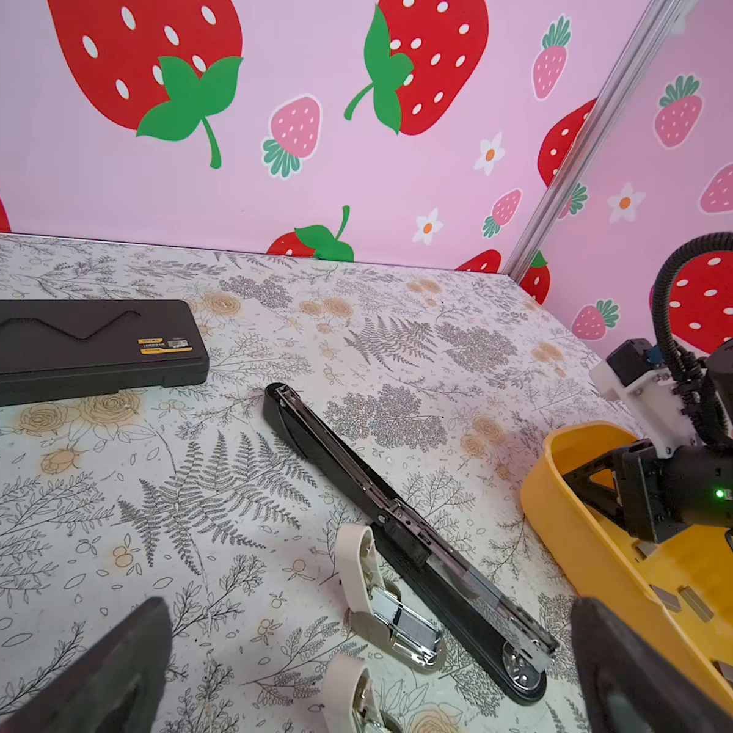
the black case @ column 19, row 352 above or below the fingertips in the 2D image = above
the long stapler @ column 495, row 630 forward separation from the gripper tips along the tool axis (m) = 0.11
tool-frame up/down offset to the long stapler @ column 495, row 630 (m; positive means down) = 0.17
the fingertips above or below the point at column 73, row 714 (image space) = above
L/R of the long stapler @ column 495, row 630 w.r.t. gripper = right
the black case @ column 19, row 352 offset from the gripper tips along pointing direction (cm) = 22
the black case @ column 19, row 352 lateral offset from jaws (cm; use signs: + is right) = -25
